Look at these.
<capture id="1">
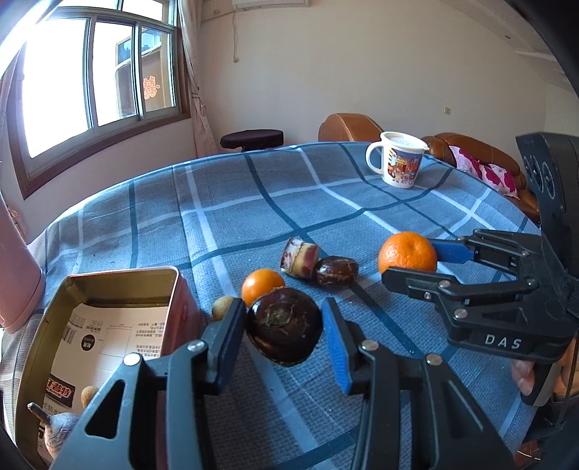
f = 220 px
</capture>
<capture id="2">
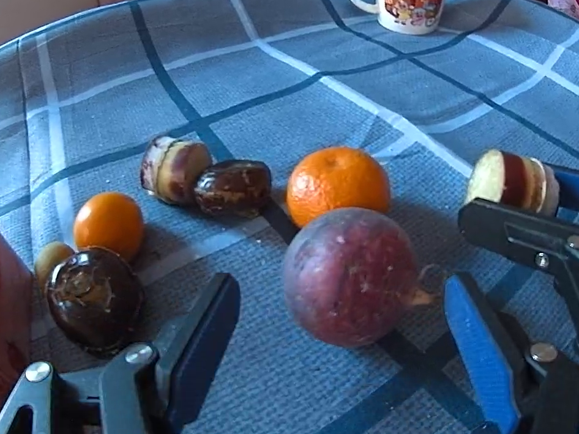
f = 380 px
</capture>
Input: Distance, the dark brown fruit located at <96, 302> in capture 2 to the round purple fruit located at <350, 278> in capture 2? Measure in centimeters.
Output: Roughly 9.9 centimetres
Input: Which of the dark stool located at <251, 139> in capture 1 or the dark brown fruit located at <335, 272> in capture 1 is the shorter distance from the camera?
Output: The dark brown fruit
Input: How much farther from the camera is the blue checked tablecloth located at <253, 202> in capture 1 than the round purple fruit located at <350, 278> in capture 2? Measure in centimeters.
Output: 21.1 centimetres
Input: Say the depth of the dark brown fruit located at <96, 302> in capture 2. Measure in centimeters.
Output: Roughly 11.7 centimetres
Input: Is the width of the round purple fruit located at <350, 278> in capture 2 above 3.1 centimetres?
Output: Yes
